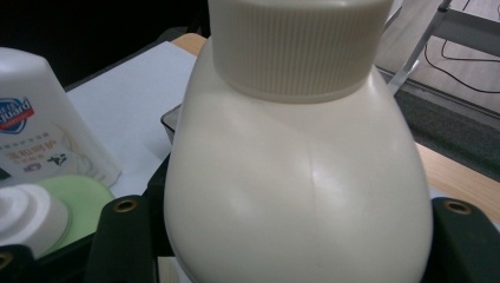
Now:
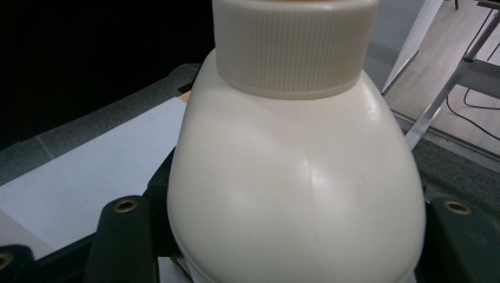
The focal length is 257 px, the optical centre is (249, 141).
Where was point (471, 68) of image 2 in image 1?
[445, 19]
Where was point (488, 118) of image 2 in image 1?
[463, 69]
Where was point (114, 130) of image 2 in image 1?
[117, 68]
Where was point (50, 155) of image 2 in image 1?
hidden
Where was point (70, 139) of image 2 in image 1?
hidden
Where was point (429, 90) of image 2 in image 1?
[410, 45]
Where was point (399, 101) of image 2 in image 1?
[381, 57]
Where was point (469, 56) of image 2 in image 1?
[443, 5]
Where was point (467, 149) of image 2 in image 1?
[441, 97]
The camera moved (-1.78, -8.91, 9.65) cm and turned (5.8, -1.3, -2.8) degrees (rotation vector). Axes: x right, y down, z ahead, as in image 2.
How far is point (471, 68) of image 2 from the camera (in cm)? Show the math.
Same point in image 1: (445, 19)
Lens distortion: small
Without the rotation = (445, 19) rotated by (-5.8, 1.3, 2.8) degrees = (451, 57)
Parallax in x = 451 - 471 = -20 px
Pixels from centre = 451 - 249 = 202 px
Depth = (focal length * move right - pixels from centre * move ahead) / parallax = (257 * (-1.78) - 202 * 9.65) / (-20) = (-457.46 - 1949.3) / (-20) = -2406.76 / (-20) = 120.3 cm
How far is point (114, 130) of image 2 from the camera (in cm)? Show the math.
Same point in image 1: (117, 68)
Lens distortion: small
Without the rotation = (117, 68) rotated by (-5.8, 1.3, 2.8) degrees = (130, 90)
Parallax in y = 90 - 130 = -40 px
Pixels from centre = 90 - 141 = -51 px
Depth = (focal length * move down - pixels from centre * move ahead) / parallax = (257 * (-8.91) - (-51) * 9.65) / (-40) = (-2289.87 - (-492.15)) / (-40) = -1797.72 / (-40) = 44.9 cm
